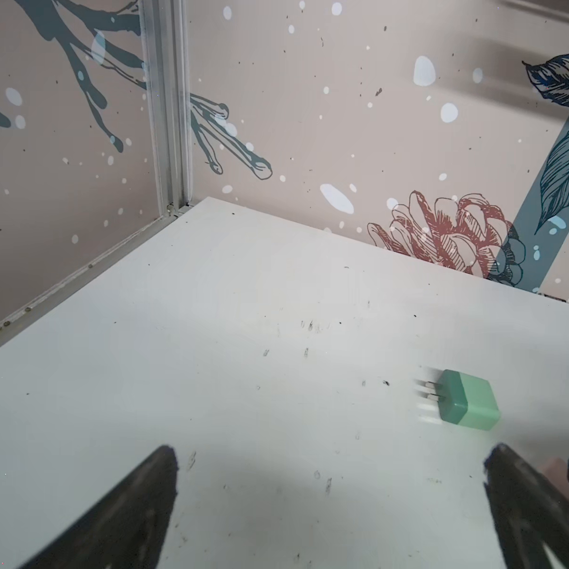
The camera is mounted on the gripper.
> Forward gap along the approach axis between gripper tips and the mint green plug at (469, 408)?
0.140 m
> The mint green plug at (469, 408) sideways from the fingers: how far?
Right by 0.125 m
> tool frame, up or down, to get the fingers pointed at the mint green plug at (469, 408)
Down
